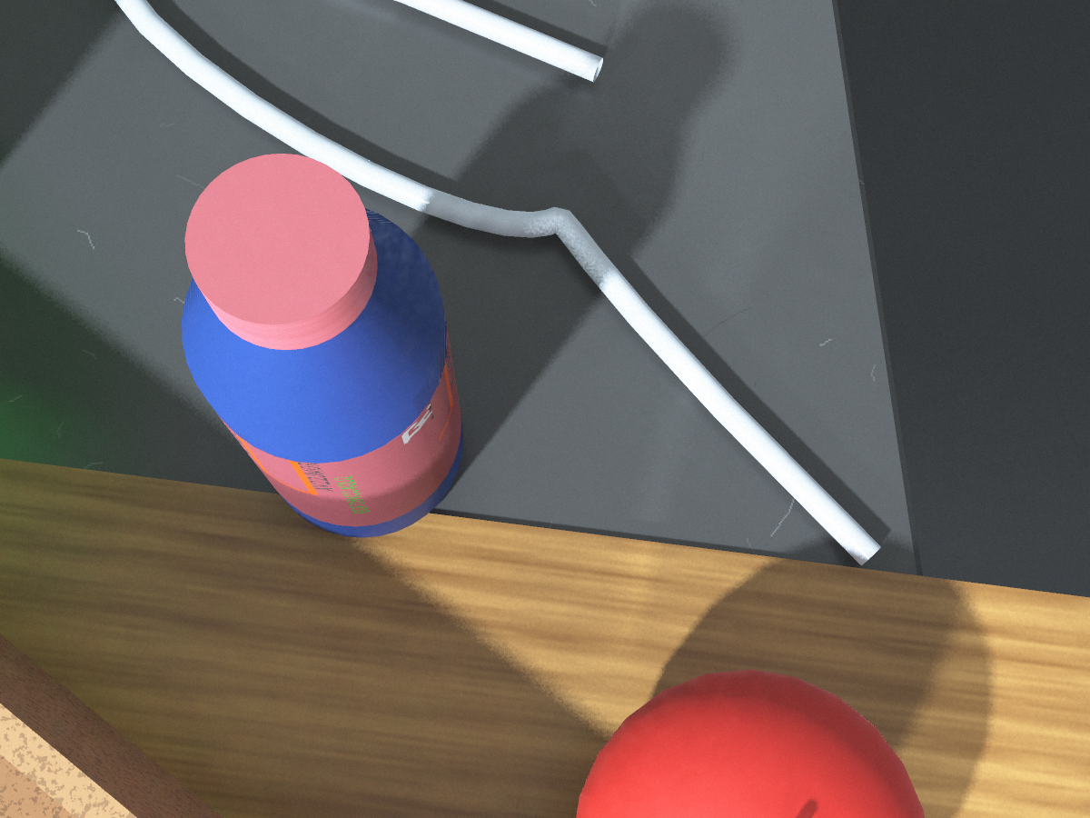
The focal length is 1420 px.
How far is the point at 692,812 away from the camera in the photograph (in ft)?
0.893

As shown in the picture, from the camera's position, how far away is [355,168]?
14.64 inches

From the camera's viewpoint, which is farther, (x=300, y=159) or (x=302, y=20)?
(x=302, y=20)

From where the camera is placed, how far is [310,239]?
0.759 feet

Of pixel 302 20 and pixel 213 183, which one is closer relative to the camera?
pixel 213 183

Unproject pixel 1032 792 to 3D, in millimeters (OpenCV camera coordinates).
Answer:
(116, 91, 338)

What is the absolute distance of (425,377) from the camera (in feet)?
0.876

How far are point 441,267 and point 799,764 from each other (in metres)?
0.164

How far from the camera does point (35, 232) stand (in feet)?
1.231

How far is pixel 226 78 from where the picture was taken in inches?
14.90

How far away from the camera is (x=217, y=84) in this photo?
378 mm

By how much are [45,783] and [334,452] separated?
81 mm

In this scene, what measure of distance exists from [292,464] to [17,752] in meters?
0.073

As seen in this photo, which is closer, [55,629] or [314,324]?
[314,324]

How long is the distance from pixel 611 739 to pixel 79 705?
0.127 metres

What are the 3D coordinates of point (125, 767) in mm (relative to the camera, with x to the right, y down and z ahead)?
(-89, 76, 301)

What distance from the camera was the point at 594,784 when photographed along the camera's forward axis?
11.56 inches
